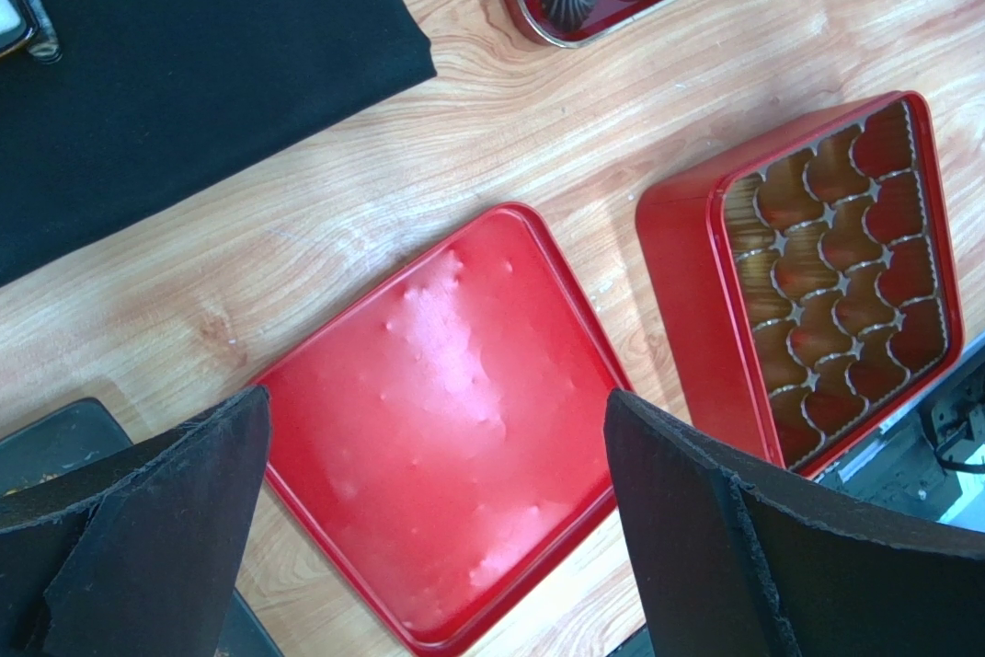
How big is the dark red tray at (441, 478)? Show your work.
Actual size: about 19.1 cm
Opposite edges: (319, 545), (600, 328)
Size in pixels = sqrt((600 - 319)^2 + (545 - 328)^2) = 355 px
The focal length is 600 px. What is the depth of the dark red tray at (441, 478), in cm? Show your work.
Depth = focal length * actual size / size in pixels = 600 * 19.1 / 355 = 32.3 cm
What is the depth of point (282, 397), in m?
0.28
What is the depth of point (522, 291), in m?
0.32
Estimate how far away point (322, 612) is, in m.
0.30
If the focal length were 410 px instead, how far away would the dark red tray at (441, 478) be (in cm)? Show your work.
Depth = focal length * actual size / size in pixels = 410 * 19.1 / 355 = 22.1 cm
